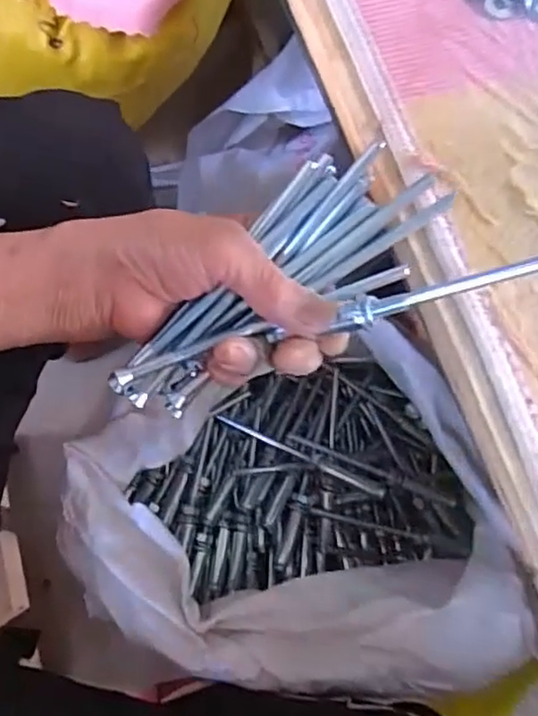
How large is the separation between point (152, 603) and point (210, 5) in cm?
42.4

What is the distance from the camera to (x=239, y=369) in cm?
29.7

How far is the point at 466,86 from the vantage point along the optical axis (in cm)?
36.9

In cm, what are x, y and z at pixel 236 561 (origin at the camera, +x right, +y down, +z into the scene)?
(-3.4, 15.9, 52.4)

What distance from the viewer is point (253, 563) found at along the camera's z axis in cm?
52.6

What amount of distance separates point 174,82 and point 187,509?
34.7 cm

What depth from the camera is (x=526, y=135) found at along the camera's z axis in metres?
0.370

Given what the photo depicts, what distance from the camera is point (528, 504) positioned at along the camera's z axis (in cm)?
33.3

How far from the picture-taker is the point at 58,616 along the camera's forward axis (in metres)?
0.759

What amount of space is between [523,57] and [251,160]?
306mm

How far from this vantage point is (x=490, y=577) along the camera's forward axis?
1.448 ft

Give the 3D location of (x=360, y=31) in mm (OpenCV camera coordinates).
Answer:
(48, -189, 362)

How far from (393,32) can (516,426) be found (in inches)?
8.92

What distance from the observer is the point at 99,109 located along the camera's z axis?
36.9cm

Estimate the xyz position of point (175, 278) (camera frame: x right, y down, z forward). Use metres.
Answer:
(-0.047, -0.038, 0.292)

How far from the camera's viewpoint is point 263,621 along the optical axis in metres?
0.416
